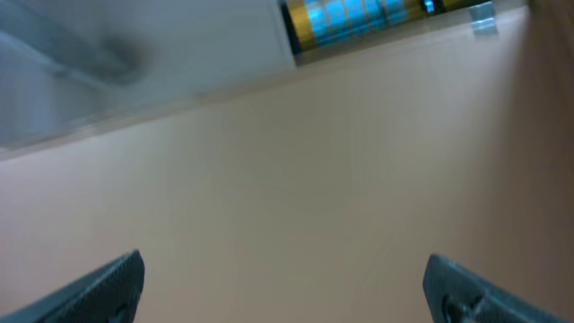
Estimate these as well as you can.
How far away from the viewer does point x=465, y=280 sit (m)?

roughly 0.074 m

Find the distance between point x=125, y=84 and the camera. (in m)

roughly 1.784 m

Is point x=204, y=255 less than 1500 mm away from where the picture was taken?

yes

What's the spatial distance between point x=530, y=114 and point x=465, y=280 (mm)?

roughly 735 mm

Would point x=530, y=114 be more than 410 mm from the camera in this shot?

yes

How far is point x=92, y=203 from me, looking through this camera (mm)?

roughly 757 mm

